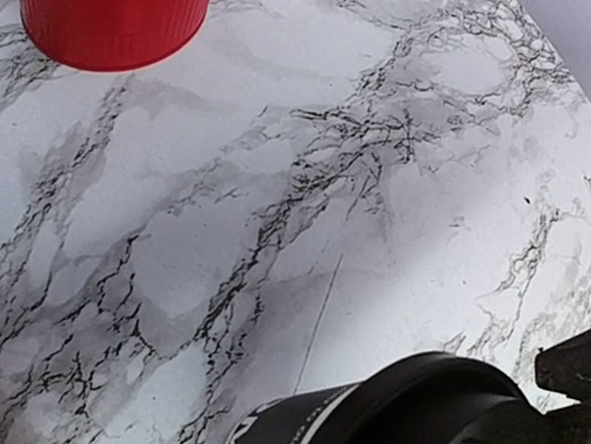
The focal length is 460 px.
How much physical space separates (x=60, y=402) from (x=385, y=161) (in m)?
0.205

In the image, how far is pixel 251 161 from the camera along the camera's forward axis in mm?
227

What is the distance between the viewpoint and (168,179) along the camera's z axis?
0.687 ft

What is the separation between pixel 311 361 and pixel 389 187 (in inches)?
4.14

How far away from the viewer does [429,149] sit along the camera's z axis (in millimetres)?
273

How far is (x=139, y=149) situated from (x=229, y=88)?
59 mm

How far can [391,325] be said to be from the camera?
0.229 m

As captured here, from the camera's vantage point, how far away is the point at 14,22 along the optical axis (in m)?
0.202

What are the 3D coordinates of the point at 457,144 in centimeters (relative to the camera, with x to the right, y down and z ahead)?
(10.4, -5.2, 28.4)

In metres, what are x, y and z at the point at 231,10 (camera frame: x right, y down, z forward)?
(-0.039, -0.124, 0.251)

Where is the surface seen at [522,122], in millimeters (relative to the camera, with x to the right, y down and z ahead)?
(172, -80, 319)

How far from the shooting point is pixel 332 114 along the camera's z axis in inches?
9.99

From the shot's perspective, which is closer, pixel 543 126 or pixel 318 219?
pixel 318 219

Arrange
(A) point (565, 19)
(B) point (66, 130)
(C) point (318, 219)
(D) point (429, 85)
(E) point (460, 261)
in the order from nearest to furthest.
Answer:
(B) point (66, 130) < (C) point (318, 219) < (E) point (460, 261) < (D) point (429, 85) < (A) point (565, 19)

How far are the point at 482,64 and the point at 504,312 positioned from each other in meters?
0.188

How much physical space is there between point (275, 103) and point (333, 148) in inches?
1.57

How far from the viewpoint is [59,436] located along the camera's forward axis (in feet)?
0.525

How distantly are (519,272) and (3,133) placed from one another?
0.305 m

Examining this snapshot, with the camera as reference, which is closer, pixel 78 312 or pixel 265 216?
pixel 78 312

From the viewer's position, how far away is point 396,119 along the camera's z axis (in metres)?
0.270

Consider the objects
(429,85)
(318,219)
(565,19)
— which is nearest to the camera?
(318,219)

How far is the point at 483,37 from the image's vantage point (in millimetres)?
334

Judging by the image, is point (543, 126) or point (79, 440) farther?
point (543, 126)
